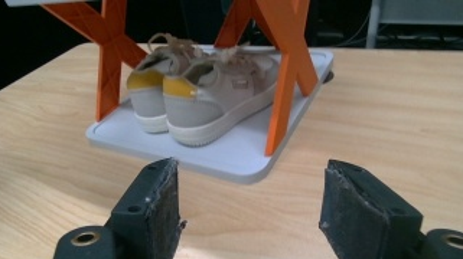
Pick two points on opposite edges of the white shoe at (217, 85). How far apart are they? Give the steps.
Actual size ≈ 7.4 cm
Edge pixels: (204, 59), (236, 123)
Apparent size = √((236 - 204)² + (123 - 59)²) = 72 px
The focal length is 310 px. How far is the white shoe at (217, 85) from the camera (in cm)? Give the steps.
Depth = focal length × actual size / apparent size = 310 × 7.4 / 72 = 31.9 cm
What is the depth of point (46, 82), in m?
0.558
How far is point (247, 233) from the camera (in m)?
0.245
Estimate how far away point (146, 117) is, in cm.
34.3
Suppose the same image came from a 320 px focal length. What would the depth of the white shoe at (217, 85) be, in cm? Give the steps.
Depth = focal length × actual size / apparent size = 320 × 7.4 / 72 = 32.9 cm
